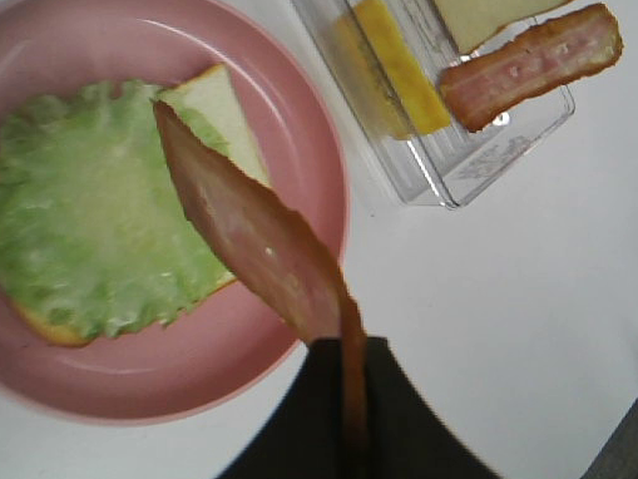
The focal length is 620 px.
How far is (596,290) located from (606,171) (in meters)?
0.10

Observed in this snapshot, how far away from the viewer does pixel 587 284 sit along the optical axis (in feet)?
1.58

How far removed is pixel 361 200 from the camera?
0.38 m

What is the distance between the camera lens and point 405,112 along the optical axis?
343 mm

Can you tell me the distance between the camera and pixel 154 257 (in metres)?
0.29

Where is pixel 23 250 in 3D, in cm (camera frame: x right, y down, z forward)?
(-12.4, 0.4, 26.8)

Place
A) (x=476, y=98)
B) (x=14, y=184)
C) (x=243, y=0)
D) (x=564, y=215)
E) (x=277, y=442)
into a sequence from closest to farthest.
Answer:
(x=277, y=442), (x=14, y=184), (x=243, y=0), (x=476, y=98), (x=564, y=215)

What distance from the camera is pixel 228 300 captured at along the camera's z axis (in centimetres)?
33.1

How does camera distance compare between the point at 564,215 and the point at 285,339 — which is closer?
the point at 285,339

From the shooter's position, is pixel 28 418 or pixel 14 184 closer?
pixel 14 184

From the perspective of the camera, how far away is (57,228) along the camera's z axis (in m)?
0.27

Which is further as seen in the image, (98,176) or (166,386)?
(166,386)

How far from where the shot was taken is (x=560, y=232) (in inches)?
18.52

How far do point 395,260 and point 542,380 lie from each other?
0.16 metres

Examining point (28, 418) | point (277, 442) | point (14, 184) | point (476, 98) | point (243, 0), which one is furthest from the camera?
point (476, 98)

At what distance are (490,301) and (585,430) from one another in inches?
5.40

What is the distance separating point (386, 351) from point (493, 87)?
0.36 m

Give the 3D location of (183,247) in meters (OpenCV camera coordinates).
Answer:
(-0.065, 0.004, 0.300)

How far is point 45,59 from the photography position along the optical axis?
295 mm

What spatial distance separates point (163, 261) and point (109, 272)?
0.02m

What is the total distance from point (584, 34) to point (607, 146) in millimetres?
152

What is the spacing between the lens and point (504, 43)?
0.43m

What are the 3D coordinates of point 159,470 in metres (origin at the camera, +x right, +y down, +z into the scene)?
(-0.079, 0.115, 0.317)
